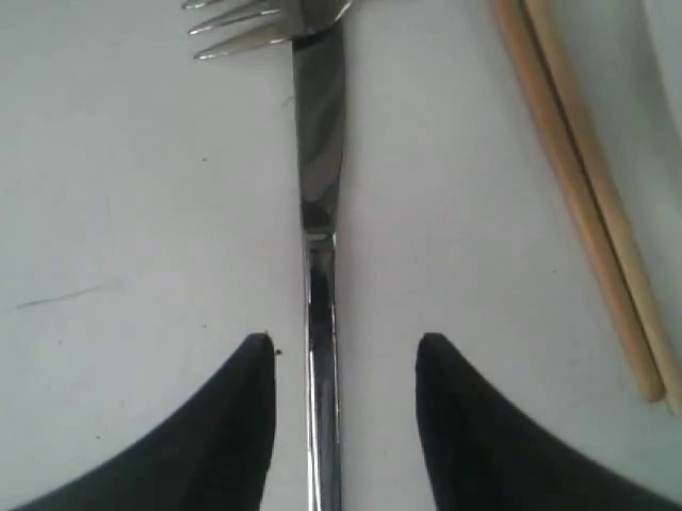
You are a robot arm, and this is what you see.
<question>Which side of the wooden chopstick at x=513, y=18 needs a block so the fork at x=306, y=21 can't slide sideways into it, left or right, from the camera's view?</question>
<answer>left</answer>
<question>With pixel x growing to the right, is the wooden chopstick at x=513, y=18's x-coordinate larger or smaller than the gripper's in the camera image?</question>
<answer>larger</answer>
